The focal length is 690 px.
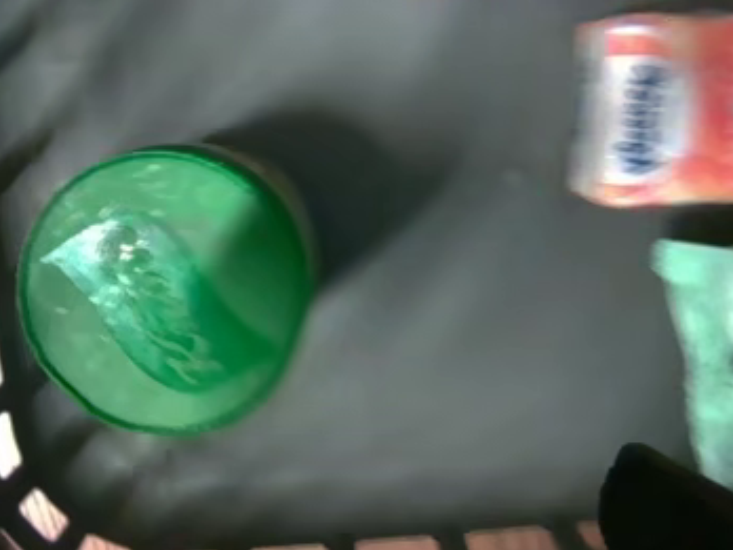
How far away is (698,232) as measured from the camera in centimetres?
23.8

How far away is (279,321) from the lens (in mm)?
152

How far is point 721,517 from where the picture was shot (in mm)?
78

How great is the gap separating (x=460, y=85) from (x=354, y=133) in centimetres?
3.7

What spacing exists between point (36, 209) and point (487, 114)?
0.154 meters

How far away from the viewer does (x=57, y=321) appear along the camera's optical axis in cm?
14.5

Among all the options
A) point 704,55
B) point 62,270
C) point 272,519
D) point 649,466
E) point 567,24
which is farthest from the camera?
point 272,519

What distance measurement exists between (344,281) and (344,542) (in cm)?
8.8

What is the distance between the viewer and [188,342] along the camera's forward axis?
0.487 ft

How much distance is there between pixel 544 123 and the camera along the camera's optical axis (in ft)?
0.748

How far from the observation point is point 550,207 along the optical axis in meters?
0.234

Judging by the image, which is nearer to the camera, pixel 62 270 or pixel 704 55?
pixel 62 270

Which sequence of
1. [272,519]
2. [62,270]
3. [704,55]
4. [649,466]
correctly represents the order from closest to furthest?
1. [649,466]
2. [62,270]
3. [704,55]
4. [272,519]

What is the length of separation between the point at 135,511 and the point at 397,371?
0.354 feet

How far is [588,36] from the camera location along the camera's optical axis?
0.216m

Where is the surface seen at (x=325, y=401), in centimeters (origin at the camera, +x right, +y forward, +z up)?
(-1.5, 24.2, -4.4)

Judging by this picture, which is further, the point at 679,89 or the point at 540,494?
the point at 540,494

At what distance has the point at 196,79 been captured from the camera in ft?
0.715

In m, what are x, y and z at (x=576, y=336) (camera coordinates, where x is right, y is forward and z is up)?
(0.069, 0.242, -0.020)

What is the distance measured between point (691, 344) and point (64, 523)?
0.696ft

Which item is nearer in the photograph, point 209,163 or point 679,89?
point 209,163

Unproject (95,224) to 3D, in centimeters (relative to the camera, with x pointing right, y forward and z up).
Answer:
(-6.0, 14.4, 1.1)

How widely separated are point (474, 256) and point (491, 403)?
52 millimetres
